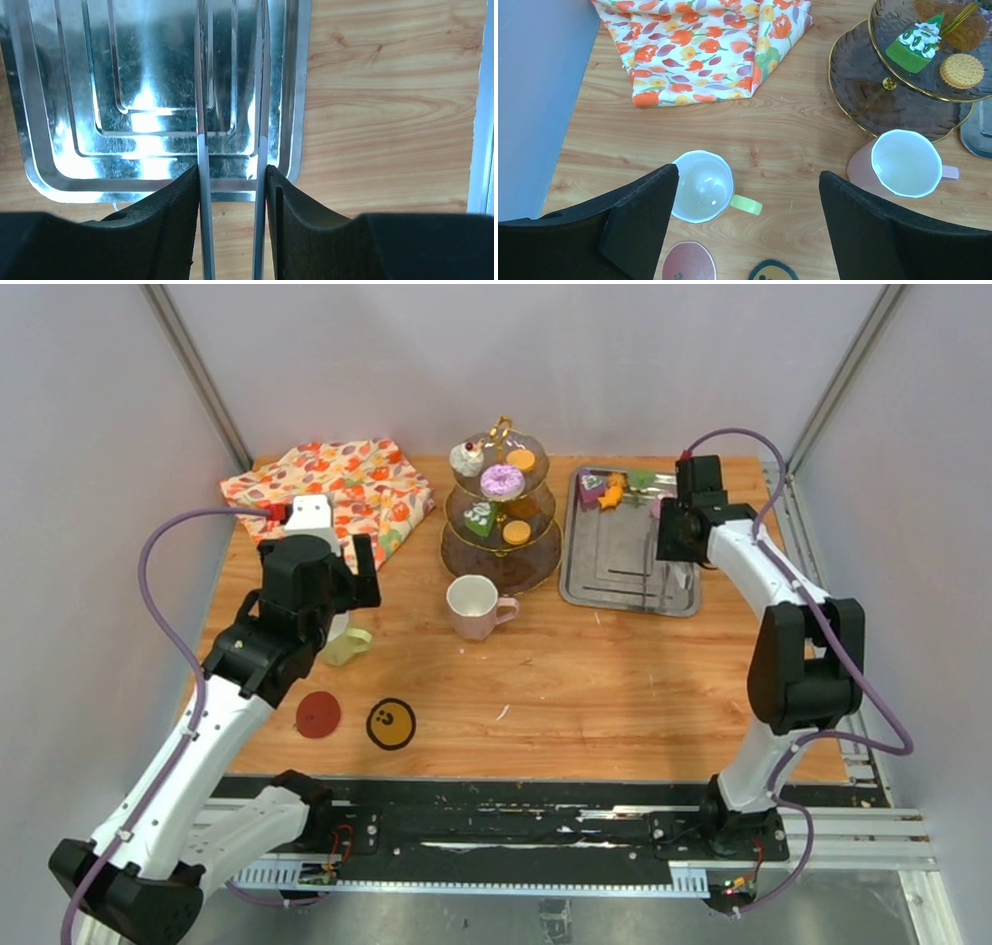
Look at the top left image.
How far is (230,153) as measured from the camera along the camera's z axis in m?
0.248

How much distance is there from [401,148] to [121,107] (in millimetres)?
281

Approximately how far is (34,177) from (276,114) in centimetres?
23.7

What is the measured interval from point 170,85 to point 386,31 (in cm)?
20.7

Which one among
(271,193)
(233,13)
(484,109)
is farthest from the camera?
(484,109)

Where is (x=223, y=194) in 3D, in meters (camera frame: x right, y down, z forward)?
(-0.020, 0.055, 0.248)

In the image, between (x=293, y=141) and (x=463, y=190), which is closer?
(x=293, y=141)

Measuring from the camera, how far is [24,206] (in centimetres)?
25.0

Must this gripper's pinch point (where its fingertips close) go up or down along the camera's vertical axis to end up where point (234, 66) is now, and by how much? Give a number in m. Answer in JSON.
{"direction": "up", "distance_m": 0.086}

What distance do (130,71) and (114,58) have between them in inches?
0.68

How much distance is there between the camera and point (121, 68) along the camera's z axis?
0.226 m

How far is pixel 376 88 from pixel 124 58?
23.8cm

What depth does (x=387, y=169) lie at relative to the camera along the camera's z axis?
10.29 inches

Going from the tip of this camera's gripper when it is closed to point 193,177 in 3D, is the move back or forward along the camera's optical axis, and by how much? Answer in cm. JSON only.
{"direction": "back", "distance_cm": 3.0}

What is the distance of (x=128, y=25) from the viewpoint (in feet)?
0.716

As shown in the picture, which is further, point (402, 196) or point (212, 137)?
point (402, 196)

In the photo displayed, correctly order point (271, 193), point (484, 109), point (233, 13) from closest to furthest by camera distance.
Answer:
point (271, 193), point (233, 13), point (484, 109)

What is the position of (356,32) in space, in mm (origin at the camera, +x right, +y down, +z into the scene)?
(103, -98, 230)

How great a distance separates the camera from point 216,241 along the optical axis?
0.269 m

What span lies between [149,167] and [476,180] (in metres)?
0.349

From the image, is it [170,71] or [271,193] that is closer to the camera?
[271,193]

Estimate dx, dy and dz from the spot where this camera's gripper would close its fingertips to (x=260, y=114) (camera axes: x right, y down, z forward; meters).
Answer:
(0.021, -0.043, 0.092)

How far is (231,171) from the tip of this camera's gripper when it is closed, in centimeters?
10.4

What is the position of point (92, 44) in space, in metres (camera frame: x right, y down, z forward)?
(-0.134, -0.083, 0.220)

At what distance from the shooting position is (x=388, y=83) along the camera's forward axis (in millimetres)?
242

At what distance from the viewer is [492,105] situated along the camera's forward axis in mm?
253

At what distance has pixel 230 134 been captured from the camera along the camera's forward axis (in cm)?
24.4
